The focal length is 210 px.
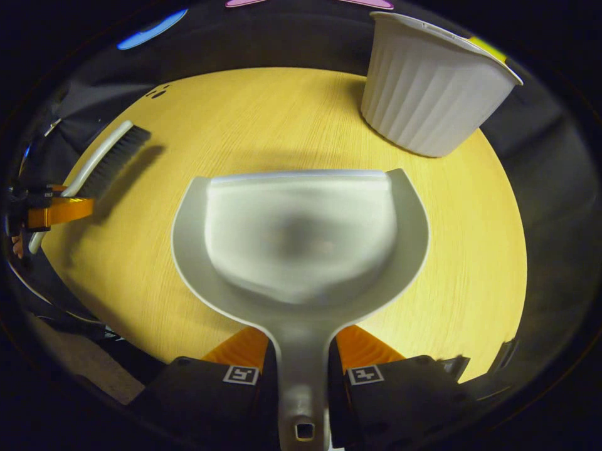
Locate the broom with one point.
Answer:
[104, 156]

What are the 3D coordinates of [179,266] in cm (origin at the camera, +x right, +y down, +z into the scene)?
(-8.3, 3.1, 11.6)

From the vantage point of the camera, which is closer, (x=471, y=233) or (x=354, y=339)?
(x=354, y=339)

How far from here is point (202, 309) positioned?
0.528 ft

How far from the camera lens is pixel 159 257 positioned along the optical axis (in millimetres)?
181

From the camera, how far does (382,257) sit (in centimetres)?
15.3

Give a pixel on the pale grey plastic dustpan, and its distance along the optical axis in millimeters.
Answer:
(301, 241), 164 millimeters

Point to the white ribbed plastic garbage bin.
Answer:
[430,94]

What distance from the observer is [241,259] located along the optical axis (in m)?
0.16

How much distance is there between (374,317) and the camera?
0.523 feet

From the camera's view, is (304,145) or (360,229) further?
(304,145)

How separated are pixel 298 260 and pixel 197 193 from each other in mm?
114

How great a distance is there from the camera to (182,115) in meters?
0.29

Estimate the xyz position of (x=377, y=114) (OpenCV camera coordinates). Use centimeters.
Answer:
(11.2, -18.6, 23.9)

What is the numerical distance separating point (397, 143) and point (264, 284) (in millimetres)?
268

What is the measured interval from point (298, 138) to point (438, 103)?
0.641 feet

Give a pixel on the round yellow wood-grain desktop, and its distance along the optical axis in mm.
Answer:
(464, 250), 180 mm

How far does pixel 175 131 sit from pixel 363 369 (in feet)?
1.37

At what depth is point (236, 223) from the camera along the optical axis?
17.0 cm

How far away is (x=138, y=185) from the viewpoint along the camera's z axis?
0.722 feet

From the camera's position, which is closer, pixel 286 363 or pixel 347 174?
pixel 286 363
